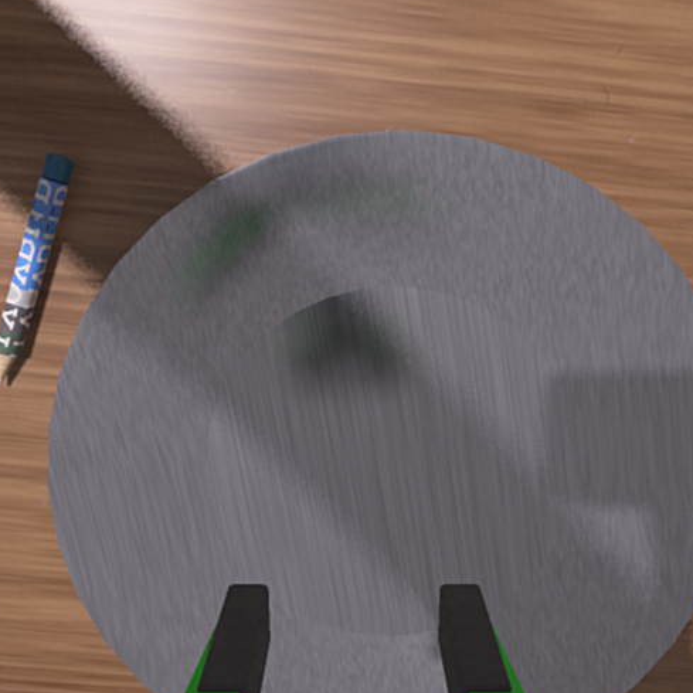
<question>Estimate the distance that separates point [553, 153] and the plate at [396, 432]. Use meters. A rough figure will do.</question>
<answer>About 0.12 meters.</answer>
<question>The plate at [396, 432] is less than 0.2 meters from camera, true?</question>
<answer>Nope.</answer>
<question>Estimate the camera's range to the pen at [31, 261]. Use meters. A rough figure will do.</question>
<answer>About 0.23 meters.</answer>
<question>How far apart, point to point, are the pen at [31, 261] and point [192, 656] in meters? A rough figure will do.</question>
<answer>About 0.16 meters.</answer>
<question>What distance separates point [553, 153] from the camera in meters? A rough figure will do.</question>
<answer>About 0.23 meters.</answer>
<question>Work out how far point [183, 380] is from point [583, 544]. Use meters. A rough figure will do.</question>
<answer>About 0.17 meters.</answer>
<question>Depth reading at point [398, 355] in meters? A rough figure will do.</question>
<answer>About 0.24 meters.</answer>
